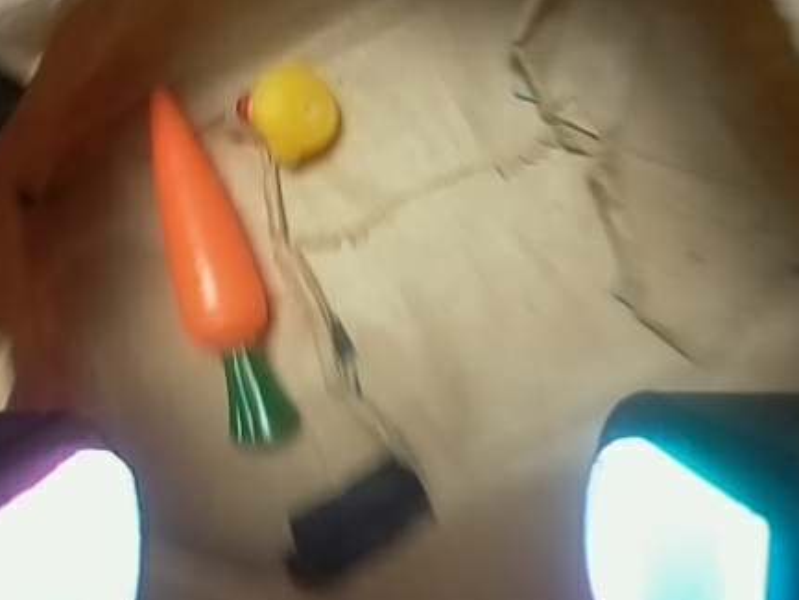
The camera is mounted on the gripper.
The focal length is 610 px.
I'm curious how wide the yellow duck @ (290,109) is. Maybe 2.9 centimetres.
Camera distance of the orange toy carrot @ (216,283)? Depth: 20.2 centimetres.
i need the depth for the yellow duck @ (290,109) Somewhere near 21.0 centimetres.
